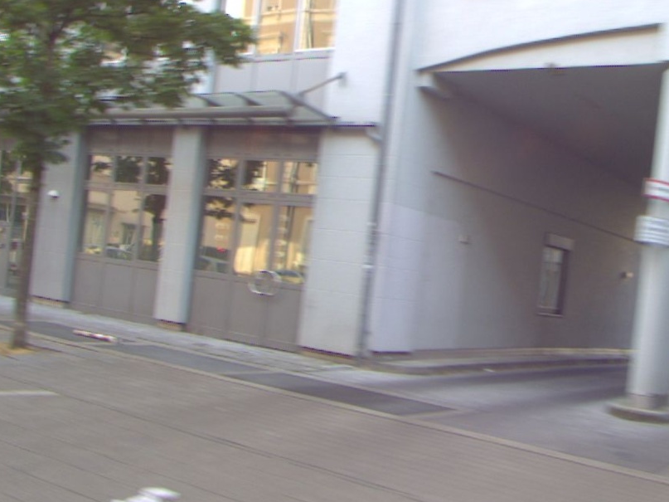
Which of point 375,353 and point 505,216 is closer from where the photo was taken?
point 375,353

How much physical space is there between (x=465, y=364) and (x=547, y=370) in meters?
2.50

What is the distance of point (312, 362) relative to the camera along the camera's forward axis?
39.9ft

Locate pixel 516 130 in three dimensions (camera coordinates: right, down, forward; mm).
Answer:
(3316, -2109, 14720)

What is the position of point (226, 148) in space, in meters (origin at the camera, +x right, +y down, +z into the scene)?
(-1.76, -1.64, 14.44)

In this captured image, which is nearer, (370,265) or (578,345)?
(370,265)

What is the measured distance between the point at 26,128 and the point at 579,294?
12055 mm

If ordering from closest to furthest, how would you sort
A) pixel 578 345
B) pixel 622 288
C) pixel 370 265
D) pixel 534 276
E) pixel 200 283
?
pixel 370 265
pixel 200 283
pixel 534 276
pixel 578 345
pixel 622 288

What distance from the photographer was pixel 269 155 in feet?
45.0

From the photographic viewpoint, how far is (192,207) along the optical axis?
14649mm

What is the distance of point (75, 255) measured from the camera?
16894 mm

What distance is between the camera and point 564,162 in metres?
16.4

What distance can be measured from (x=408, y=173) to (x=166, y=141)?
5.23 m

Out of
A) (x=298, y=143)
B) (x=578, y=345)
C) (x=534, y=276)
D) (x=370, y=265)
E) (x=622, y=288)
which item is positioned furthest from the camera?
(x=622, y=288)

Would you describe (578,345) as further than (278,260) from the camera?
Yes

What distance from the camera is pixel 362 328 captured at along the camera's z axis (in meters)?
11.9

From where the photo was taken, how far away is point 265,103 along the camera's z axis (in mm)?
13981

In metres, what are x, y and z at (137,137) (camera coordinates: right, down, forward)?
(-3.54, -1.99, 15.97)

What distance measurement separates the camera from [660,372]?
9.63m

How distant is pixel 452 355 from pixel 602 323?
6.70 meters

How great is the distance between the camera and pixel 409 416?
8059mm

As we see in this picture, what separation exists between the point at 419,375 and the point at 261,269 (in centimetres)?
333

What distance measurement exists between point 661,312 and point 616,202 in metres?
9.80
